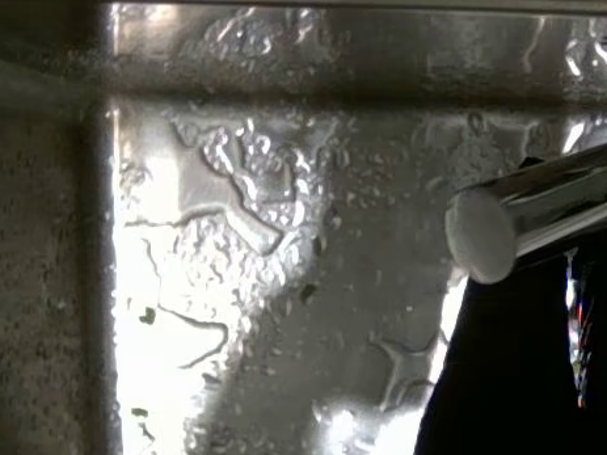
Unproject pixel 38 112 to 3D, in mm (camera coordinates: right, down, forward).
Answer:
(-114, -51, 414)

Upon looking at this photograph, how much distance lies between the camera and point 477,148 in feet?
1.372

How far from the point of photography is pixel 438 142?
1.386ft

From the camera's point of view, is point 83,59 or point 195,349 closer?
point 83,59

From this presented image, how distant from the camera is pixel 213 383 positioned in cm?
46.6

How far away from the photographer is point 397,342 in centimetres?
44.1

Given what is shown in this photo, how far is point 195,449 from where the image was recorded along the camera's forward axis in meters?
0.472

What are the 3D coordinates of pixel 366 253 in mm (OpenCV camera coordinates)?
(33, 13, 438)

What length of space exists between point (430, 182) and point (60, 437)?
22.0cm

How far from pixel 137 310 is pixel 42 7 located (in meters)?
0.241

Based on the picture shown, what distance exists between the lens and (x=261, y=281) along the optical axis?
0.453 metres

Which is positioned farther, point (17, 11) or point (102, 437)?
point (102, 437)

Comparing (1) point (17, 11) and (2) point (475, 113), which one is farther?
(2) point (475, 113)

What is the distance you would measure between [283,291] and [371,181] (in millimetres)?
73

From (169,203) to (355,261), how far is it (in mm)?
99

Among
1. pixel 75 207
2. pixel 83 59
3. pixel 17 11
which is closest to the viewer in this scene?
pixel 17 11

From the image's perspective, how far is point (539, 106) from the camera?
15.85 inches

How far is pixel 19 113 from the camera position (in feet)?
1.306

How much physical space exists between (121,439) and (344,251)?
0.158 meters

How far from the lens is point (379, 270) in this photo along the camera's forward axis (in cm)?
43.8

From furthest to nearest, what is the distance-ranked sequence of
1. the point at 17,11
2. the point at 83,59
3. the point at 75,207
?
the point at 75,207 > the point at 83,59 > the point at 17,11

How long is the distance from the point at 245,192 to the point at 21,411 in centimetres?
14.4

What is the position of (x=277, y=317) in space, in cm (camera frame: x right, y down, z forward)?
(-1.2, 4.7, 45.4)
